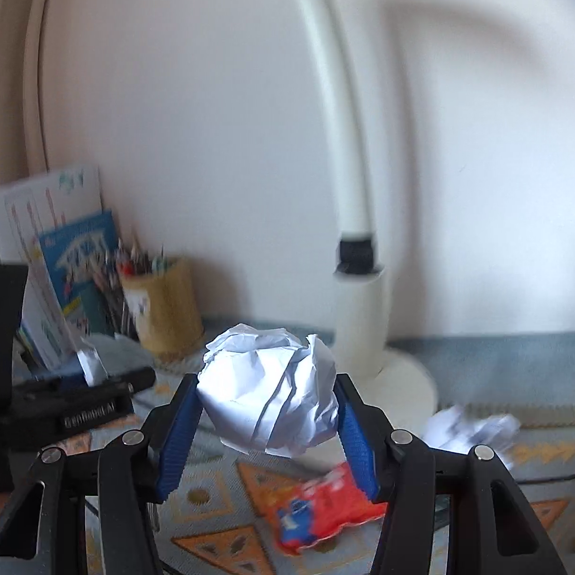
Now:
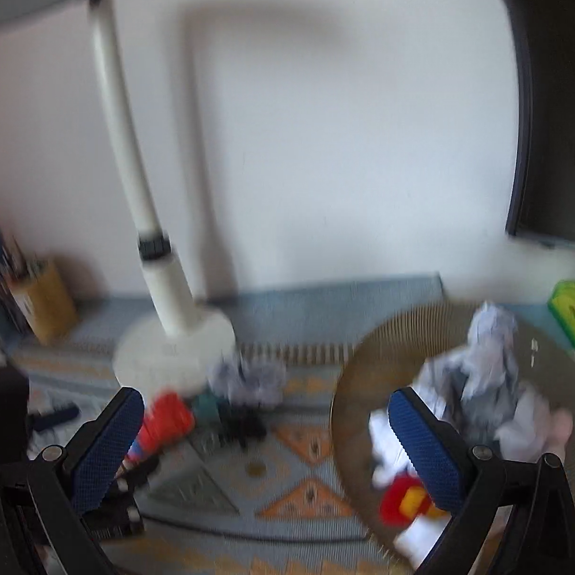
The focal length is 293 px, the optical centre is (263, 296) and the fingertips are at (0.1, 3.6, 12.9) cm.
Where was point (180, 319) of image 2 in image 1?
[365, 357]
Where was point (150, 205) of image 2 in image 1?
[366, 202]
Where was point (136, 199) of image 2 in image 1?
[349, 192]
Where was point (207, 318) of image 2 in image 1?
[392, 363]
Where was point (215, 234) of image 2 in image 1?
[416, 257]
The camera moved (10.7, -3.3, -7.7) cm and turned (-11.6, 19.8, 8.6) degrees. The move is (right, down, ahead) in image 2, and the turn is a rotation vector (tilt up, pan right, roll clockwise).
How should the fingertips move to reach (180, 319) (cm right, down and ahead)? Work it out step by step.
Match in image 1: (365, 357)
Lens distortion: too large to triangulate
Depth by eye ≈ 35.0 cm
Right of the camera ≈ -10.2 cm
Down from the camera ≈ 2.9 cm
From the fingertips = (right, down, depth) - fingertips = (-10.2, 2.9, 35.0) - (0.1, 3.6, 12.9) = (-10.3, -0.7, 22.1) cm
Between the fingers? no
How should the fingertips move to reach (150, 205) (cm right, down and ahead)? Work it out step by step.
Match in image 1: (366, 202)
Lens distortion: too large to triangulate
Depth by eye ≈ 27.4 cm
Right of the camera ≈ -11.5 cm
Down from the camera ≈ -9.3 cm
From the fingertips = (right, down, depth) - fingertips = (-11.5, -9.3, 27.4) - (0.1, 3.6, 12.9) = (-11.6, -12.9, 14.5) cm
Between the fingers? no
